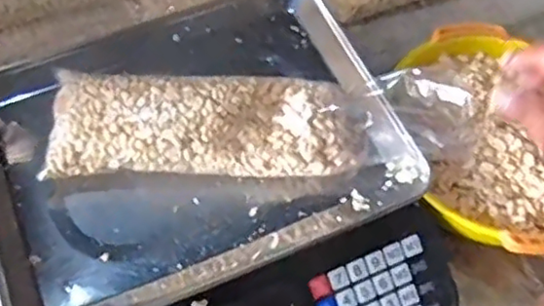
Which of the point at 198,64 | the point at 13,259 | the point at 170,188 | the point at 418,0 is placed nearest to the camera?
the point at 13,259

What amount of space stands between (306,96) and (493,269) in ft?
0.794

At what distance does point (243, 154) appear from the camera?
477mm

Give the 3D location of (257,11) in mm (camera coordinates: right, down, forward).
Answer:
(-13, -130, 575)

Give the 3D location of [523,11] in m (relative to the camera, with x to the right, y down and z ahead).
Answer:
(0.291, -0.165, 0.747)

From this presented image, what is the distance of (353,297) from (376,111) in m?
0.149

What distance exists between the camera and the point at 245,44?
0.564 metres

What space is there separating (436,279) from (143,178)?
24.8 cm

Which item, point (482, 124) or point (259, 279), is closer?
point (259, 279)

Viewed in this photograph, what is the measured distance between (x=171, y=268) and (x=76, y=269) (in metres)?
0.069

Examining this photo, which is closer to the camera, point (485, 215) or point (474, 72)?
point (485, 215)

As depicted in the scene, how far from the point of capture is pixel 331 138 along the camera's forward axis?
488 mm

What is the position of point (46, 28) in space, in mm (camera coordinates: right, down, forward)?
(-220, -120, 601)

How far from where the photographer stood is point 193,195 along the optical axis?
0.491 meters

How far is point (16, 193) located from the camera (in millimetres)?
480

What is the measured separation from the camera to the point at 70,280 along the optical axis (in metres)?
0.451

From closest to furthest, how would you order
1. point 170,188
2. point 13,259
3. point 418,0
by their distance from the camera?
point 13,259
point 170,188
point 418,0

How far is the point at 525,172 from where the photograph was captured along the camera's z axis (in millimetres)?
543

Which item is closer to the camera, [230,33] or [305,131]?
[305,131]

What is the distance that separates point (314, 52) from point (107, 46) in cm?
18.3

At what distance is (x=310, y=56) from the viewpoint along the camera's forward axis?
22.03 inches

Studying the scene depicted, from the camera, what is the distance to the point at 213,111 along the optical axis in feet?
1.538

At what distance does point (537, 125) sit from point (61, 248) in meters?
0.356
